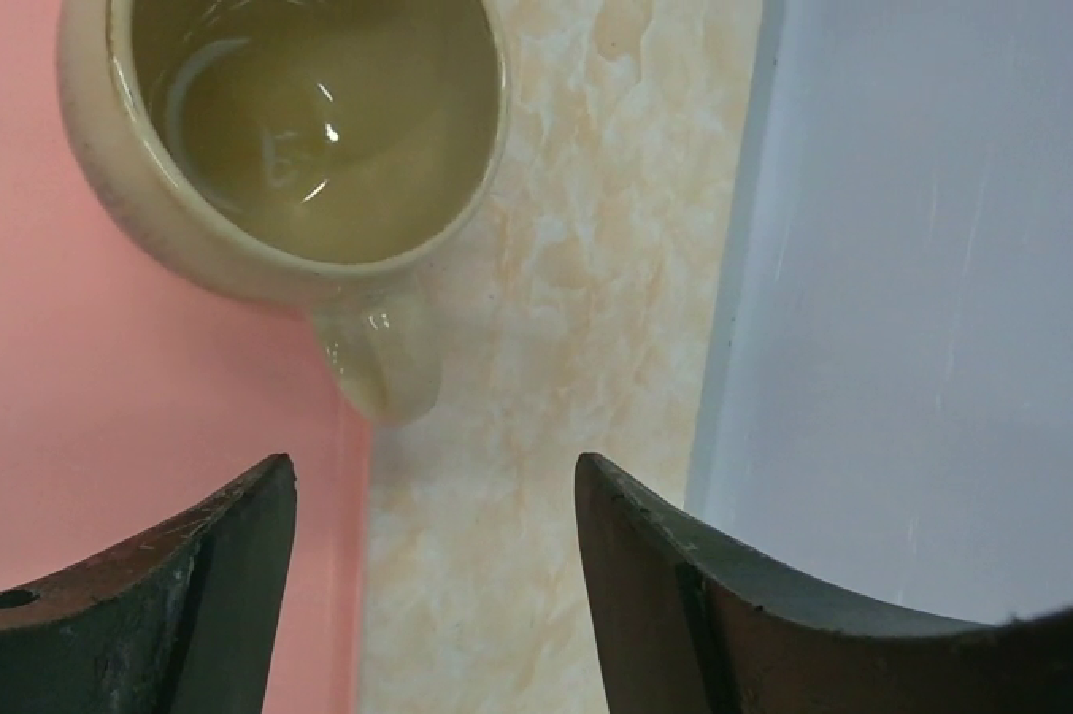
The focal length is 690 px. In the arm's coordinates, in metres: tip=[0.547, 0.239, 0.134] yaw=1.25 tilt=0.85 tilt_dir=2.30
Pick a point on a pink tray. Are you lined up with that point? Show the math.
Pink tray: at (34, 395)
Where the gripper would land if lowered vertically: (292, 402)
Gap right in the picture ≈ -0.077 m
Gap up in the picture ≈ 0.008 m
Picture right, in the arm's axes = (cos(yaw), sin(yaw)) = (cos(1.25), sin(1.25)) = (0.315, 0.949)
Picture up, in the arm's axes = (-sin(yaw), cos(yaw)) = (-0.949, 0.315)
Move = gap right · picture right + gap up · picture up = -0.077 · (0.315, 0.949) + 0.008 · (-0.949, 0.315) = (-0.032, -0.071) m
New position = tip + move = (0.547, 0.239) + (-0.032, -0.071) = (0.515, 0.168) m
Length of the move = √((-0.032)² + (-0.071)²) = 0.078 m
Lined up (within 0.02 m)? 0.078 ≥ 0.02, so no
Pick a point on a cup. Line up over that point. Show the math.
Cup: at (123, 54)
Where the gripper would land if lowered vertically: (292, 402)
Gap right in the picture ≈ -0.055 m
Gap up in the picture ≈ 0.082 m
Picture right, in the arm's axes = (cos(yaw), sin(yaw)) = (cos(1.25), sin(1.25)) = (0.315, 0.949)
Picture up, in the arm's axes = (-sin(yaw), cos(yaw)) = (-0.949, 0.315)
Move = gap right · picture right + gap up · picture up = -0.055 · (0.315, 0.949) + 0.082 · (-0.949, 0.315) = (-0.095, -0.026) m
New position = tip + move = (0.547, 0.239) + (-0.095, -0.026) = (0.452, 0.213) m
Length of the move = √((-0.095)² + (-0.026)²) = 0.098 m
Lined up to begin with (within 0.02 m)? 0.098 ≥ 0.02, so no
